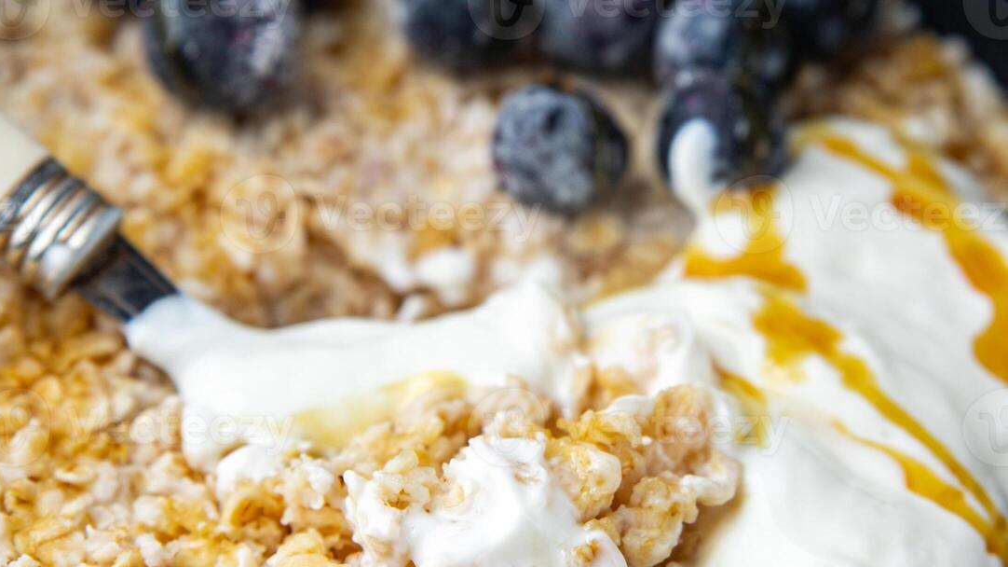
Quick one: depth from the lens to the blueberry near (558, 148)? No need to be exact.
21 centimetres from the camera.

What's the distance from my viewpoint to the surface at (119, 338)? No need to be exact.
20 centimetres, roughly.

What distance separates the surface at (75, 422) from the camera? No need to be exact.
It's about 19 centimetres away.

